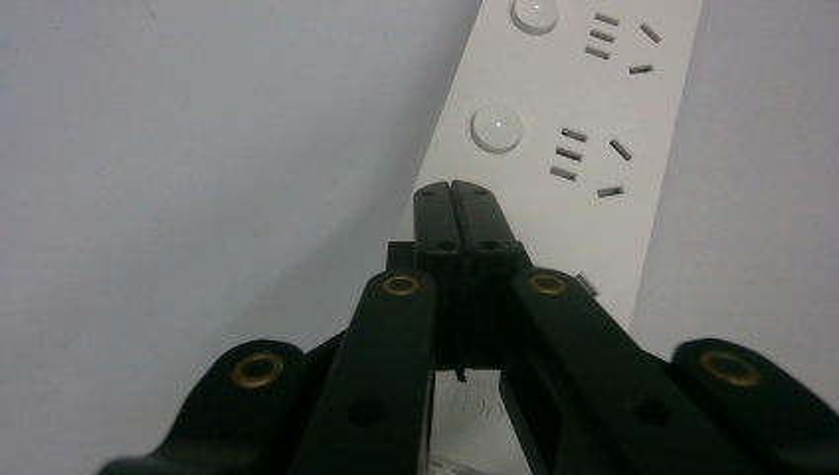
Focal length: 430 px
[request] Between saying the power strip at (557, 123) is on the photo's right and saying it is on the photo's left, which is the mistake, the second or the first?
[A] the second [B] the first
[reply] [A]
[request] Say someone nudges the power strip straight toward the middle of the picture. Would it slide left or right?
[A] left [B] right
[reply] [A]
